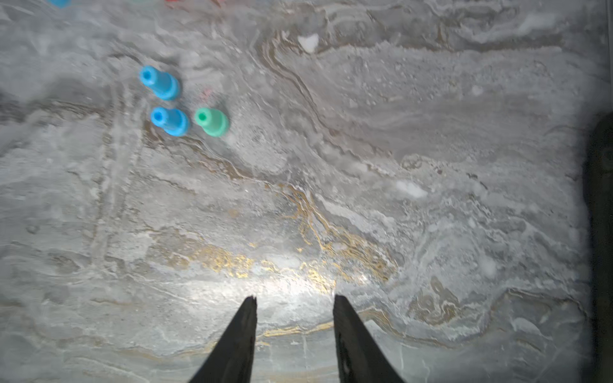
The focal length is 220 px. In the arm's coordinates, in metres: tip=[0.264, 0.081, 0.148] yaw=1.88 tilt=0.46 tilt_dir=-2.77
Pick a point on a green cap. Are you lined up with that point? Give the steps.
Green cap: pixel (211, 118)
Where the gripper would land: (302, 236)
Error right in the image ≈ -0.086 m
Error up in the image ≈ 0.109 m
Image right, in the arm's axes = (cos(yaw), sin(yaw)) = (cos(1.88), sin(1.88)) = (-0.304, 0.953)
Image up, in the arm's axes = (-sin(yaw), cos(yaw)) = (-0.953, -0.304)
Move = error right × image right + error up × image up = -0.086 × (-0.304, 0.953) + 0.109 × (-0.953, -0.304) = (-0.078, -0.115) m
Target = tip + move = (0.264, 0.081) + (-0.078, -0.115) = (0.186, -0.034) m
Length of the move = √((-0.078)² + (-0.115)²) = 0.139 m
Lined up (within 0.02 m)? 0.139 ≥ 0.02, so no
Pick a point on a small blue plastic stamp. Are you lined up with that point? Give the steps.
Small blue plastic stamp: pixel (162, 83)
Where the gripper would land: (302, 236)
Error right in the image ≈ -0.137 m
Error up in the image ≈ 0.143 m
Image right, in the arm's axes = (cos(yaw), sin(yaw)) = (cos(1.88), sin(1.88)) = (-0.304, 0.953)
Image up, in the arm's axes = (-sin(yaw), cos(yaw)) = (-0.953, -0.304)
Move = error right × image right + error up × image up = -0.137 × (-0.304, 0.953) + 0.143 × (-0.953, -0.304) = (-0.095, -0.174) m
Target = tip + move = (0.264, 0.081) + (-0.095, -0.174) = (0.169, -0.093) m
Length of the move = √((-0.095)² + (-0.174)²) = 0.198 m
Lined up (within 0.02 m)? 0.198 ≥ 0.02, so no
